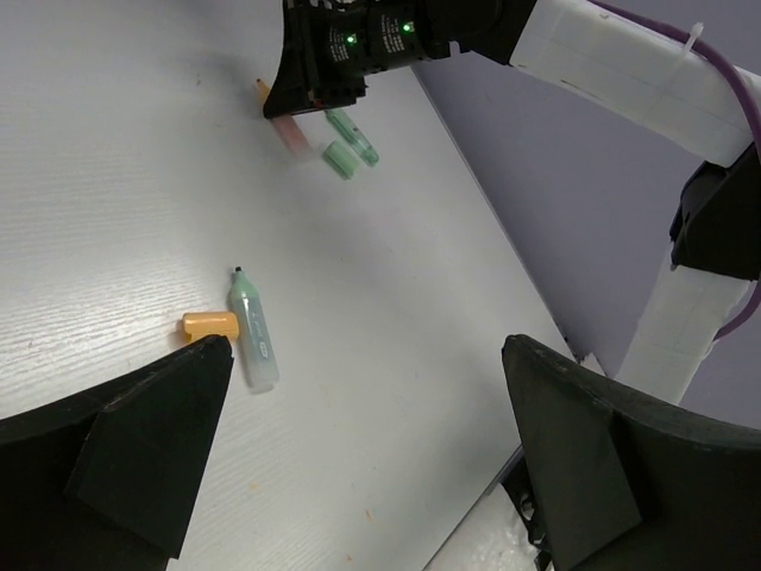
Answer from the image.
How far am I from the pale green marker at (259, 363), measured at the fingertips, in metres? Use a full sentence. The pale green marker at (259, 363) lies roughly 0.242 metres from the fingertips.
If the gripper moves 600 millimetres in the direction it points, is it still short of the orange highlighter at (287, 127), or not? No
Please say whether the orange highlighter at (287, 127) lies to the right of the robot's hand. No
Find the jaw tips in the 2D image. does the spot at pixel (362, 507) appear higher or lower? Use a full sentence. In the 2D image, the spot at pixel (362, 507) appears lower than the jaw tips.
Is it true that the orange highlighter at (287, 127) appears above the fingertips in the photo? Yes.
